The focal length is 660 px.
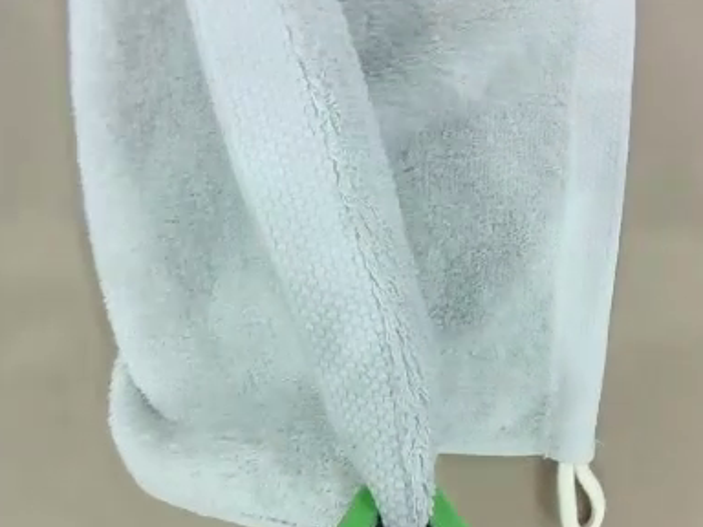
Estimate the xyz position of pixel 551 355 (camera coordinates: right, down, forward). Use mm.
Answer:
(66, 30, 212)

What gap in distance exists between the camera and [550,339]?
211 millimetres

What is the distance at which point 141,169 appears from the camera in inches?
8.14

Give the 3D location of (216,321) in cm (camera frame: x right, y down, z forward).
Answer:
(-4.4, 1.8, 21.1)

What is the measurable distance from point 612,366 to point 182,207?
0.498 ft

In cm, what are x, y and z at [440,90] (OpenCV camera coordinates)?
(2.6, -5.3, 19.8)

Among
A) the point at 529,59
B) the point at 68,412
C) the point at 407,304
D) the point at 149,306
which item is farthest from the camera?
the point at 68,412

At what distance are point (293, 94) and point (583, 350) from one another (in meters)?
0.14

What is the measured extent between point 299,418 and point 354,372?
0.08 m

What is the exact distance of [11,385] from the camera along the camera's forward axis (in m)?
0.24

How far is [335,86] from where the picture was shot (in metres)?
0.13

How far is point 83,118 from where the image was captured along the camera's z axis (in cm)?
20.6

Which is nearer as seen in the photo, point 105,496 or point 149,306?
point 149,306

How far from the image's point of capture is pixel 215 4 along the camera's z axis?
13.8cm

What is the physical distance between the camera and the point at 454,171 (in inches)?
7.97

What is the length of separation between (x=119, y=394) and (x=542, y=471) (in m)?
0.15

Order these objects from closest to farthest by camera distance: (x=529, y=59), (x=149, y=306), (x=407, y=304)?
(x=407, y=304) → (x=529, y=59) → (x=149, y=306)

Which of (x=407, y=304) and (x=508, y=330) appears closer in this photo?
(x=407, y=304)

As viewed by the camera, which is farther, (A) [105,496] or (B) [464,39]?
(A) [105,496]

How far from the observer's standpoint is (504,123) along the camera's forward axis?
0.649 ft

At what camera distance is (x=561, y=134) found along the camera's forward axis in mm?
197

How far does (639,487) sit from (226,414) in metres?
0.15
